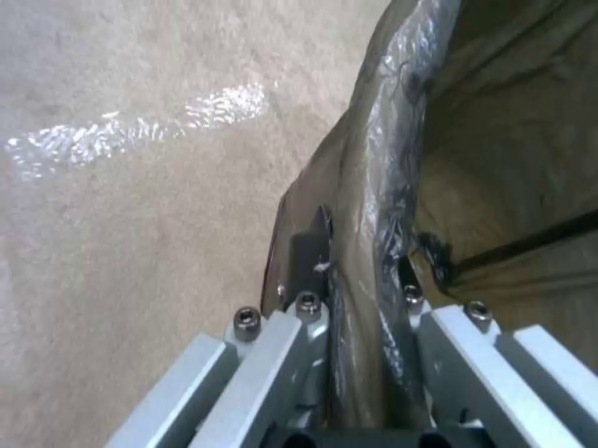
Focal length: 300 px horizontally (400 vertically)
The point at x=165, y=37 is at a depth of 45.7 cm.
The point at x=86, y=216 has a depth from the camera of 34.9 cm.
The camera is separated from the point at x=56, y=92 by 37.3 cm.
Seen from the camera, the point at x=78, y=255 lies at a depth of 33.4 cm.
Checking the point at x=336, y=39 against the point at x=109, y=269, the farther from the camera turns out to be the point at x=336, y=39.
